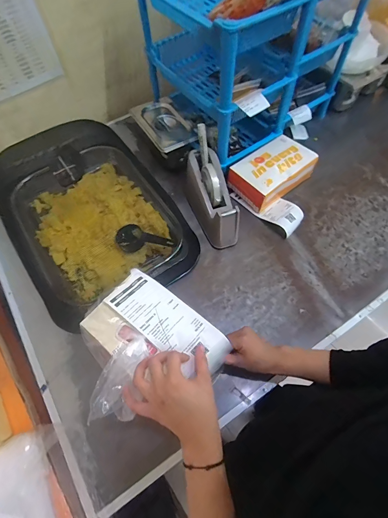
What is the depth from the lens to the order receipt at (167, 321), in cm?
43.0
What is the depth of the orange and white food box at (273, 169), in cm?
65.7
